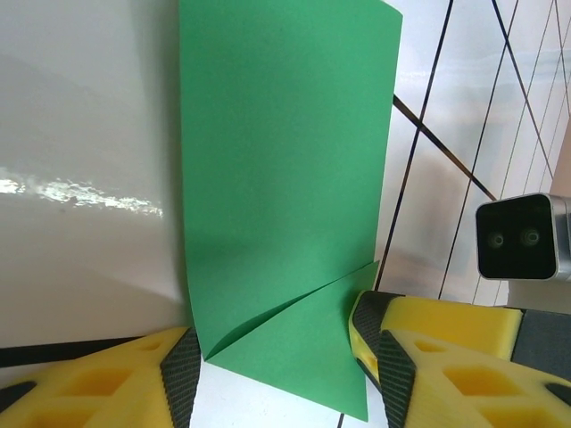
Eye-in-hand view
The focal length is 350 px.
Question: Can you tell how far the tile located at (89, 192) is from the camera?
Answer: 71 millimeters

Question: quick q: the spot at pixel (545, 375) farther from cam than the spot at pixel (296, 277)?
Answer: no

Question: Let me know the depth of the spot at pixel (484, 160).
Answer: 261 millimeters

